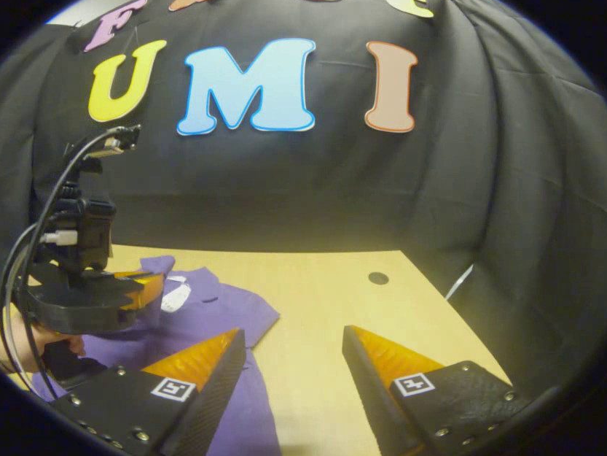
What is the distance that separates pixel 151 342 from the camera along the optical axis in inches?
10.36

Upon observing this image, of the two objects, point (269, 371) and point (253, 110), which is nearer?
point (269, 371)

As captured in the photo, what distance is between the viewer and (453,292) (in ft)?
2.170

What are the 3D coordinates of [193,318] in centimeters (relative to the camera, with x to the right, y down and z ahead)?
(-17.9, 17.0, 32.9)

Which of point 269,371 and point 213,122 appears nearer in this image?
point 269,371

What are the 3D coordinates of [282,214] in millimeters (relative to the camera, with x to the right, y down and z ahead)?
(-53, -38, 590)

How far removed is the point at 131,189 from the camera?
0.526 metres

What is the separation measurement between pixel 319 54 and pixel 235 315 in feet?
2.180

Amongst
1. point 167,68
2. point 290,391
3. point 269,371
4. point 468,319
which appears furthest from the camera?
point 468,319

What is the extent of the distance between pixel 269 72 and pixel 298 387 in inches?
27.33

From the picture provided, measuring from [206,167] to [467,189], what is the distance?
2.312ft

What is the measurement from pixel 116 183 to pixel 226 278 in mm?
469

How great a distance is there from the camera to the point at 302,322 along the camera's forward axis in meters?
0.383

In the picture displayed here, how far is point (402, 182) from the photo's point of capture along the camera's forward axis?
0.578 m

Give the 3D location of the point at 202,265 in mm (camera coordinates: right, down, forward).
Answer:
(-240, 105, 519)

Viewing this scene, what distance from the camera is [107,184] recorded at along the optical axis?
511mm

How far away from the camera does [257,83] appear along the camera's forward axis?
1.465ft

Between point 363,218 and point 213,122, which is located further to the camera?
point 363,218

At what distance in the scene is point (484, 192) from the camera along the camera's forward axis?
0.523m

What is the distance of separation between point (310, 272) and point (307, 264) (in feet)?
0.112

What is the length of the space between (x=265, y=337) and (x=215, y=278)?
17.9 cm

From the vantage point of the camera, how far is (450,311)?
393 mm

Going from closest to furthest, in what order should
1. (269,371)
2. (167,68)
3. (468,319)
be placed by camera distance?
(269,371)
(167,68)
(468,319)
